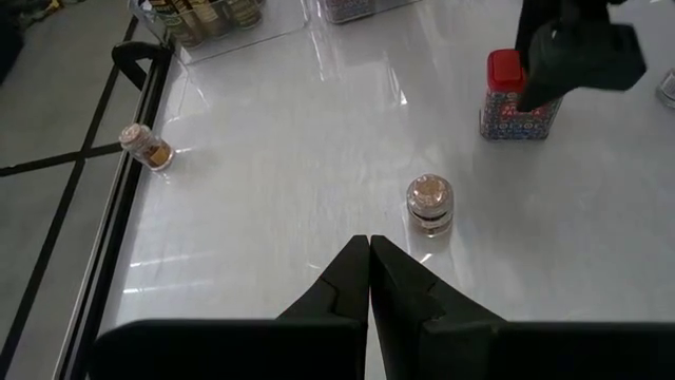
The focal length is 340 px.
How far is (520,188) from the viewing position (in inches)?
12.86

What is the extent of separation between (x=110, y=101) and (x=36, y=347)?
4.533 feet

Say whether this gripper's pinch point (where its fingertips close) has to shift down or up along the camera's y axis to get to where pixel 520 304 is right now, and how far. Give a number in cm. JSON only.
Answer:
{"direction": "down", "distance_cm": 7.4}

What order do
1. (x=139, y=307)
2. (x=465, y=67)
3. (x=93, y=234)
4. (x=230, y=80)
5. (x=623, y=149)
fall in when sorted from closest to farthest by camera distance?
(x=623, y=149) → (x=139, y=307) → (x=465, y=67) → (x=230, y=80) → (x=93, y=234)

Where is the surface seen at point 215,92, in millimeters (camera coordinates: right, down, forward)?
(-183, -148, 503)

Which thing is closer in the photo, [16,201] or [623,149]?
[623,149]

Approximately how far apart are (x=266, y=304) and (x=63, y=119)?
247.2cm

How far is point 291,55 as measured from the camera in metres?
0.501

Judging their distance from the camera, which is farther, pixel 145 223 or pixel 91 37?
pixel 91 37

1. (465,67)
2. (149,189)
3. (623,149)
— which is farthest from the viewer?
(149,189)

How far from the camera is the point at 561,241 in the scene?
0.296m

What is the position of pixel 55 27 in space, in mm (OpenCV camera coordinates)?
(-2306, -1337, 2744)

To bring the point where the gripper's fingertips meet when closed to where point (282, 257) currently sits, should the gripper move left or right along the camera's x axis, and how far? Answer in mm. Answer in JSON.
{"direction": "left", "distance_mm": 69}

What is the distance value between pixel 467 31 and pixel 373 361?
407 millimetres

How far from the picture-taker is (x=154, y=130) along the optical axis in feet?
1.631

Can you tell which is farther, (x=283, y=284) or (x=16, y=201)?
(x=16, y=201)

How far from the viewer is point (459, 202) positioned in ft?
1.099

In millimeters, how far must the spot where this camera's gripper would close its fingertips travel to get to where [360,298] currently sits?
45

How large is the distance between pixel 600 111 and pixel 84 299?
58.0cm

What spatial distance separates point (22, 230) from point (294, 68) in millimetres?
1989

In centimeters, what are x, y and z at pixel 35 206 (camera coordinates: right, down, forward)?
(-159.1, 7.1, 176.7)

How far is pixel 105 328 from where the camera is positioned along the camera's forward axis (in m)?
0.361

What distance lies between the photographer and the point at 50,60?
250.2 centimetres

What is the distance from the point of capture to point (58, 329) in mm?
1375

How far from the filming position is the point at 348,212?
358 millimetres

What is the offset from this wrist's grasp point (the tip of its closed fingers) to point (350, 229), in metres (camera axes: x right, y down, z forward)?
(0.001, 0.018, 0.239)

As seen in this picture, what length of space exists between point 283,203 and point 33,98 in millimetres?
2864
